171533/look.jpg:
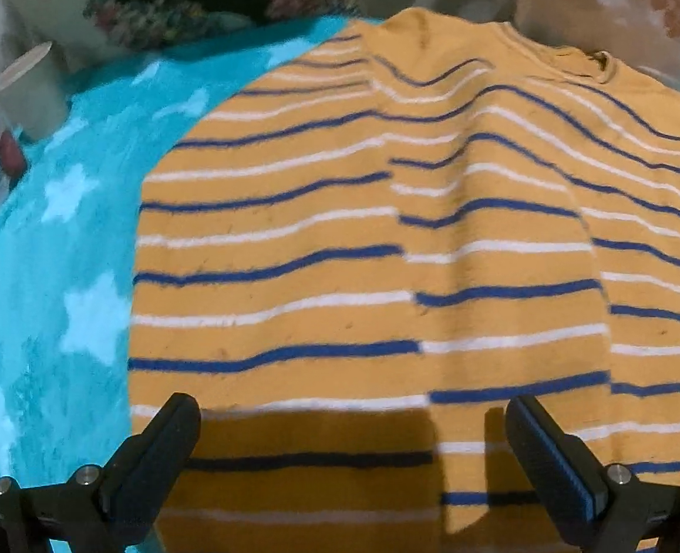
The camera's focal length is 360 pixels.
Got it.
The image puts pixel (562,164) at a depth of 0.175 meters.
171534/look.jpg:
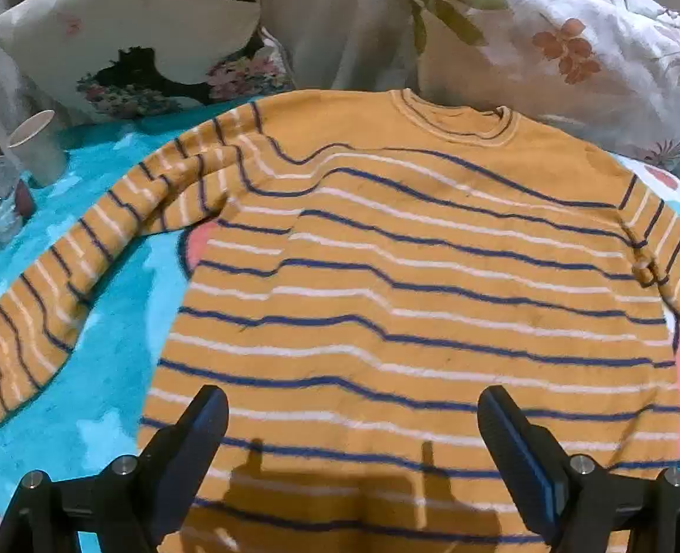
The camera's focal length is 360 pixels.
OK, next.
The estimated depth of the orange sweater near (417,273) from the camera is 0.253 meters.
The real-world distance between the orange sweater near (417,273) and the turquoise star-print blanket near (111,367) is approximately 0.238 meters.
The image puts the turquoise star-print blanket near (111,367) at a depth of 0.225 meters.
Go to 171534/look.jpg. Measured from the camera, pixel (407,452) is 0.183 meters away.
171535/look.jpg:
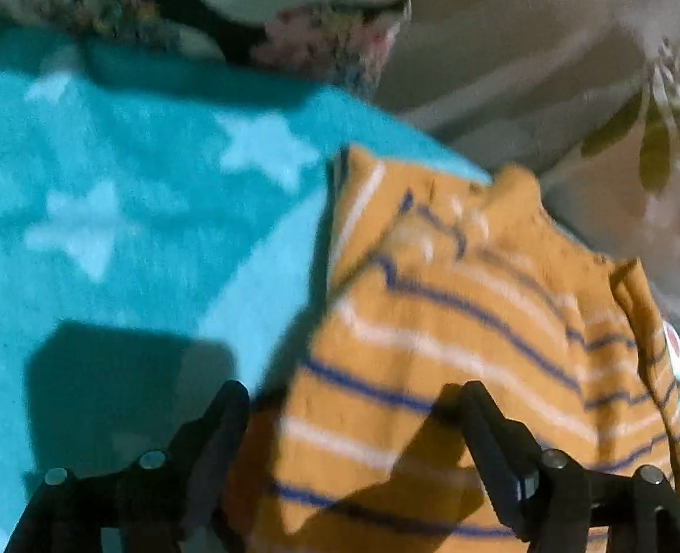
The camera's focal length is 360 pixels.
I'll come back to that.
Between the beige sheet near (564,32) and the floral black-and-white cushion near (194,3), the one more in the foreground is the floral black-and-white cushion.
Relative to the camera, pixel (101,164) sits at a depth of 0.140 meters.
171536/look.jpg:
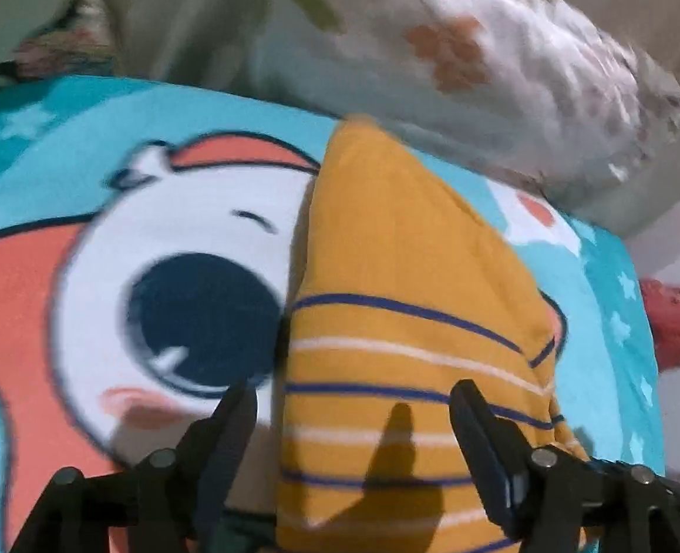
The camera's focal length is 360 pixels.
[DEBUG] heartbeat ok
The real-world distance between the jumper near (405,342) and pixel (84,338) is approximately 0.185 meters.
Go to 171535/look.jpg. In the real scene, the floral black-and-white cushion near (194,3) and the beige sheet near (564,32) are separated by 0.230 meters, point to point.
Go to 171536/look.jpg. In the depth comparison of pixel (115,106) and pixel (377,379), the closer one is pixel (377,379).
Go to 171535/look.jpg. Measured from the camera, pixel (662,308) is 0.330 meters away.
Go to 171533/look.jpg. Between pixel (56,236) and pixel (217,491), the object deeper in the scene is pixel (56,236).
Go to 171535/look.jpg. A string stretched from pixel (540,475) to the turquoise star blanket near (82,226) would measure 0.184 meters.
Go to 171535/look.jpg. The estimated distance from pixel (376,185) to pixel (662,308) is 0.440 meters.
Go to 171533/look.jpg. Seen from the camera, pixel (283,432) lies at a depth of 0.122 meters.
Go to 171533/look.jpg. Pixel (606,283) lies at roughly 0.149 meters from the camera.
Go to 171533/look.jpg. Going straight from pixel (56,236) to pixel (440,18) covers 0.350 meters.
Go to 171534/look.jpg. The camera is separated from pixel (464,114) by 0.356 meters.
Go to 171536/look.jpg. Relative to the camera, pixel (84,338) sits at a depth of 0.176 meters.
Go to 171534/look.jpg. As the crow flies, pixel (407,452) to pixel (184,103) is 0.434 meters.
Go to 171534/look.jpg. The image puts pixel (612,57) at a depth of 0.248 meters.
